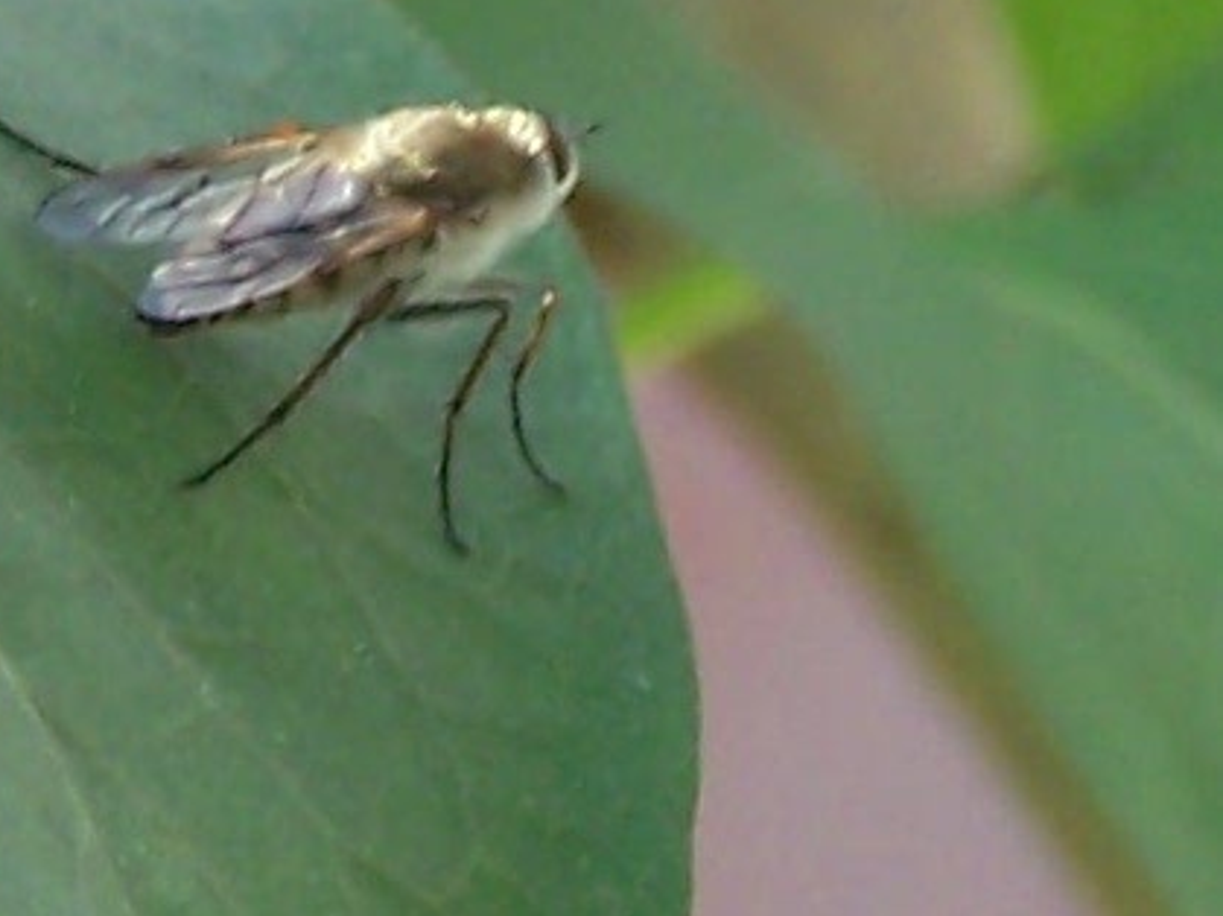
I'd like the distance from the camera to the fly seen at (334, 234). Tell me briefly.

From the viewpoint of this photo, the fly seen at (334, 234) is 0.077 m away.

